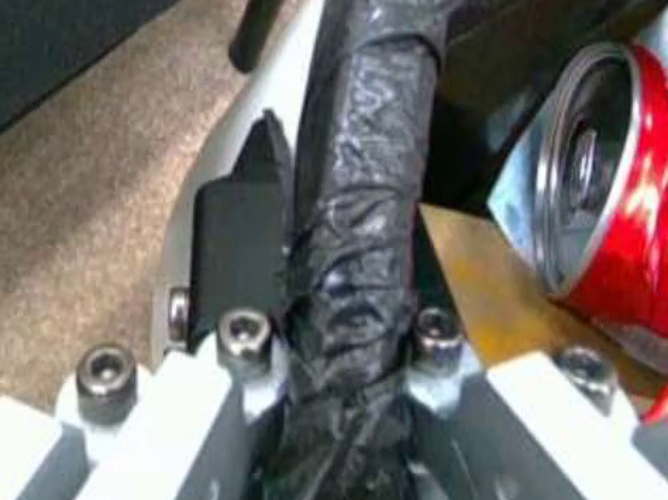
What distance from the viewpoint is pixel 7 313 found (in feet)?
1.353

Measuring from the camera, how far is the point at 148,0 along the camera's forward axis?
0.275 metres

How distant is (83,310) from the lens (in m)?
0.435

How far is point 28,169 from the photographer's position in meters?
0.446

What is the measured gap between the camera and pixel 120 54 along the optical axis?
0.508 m
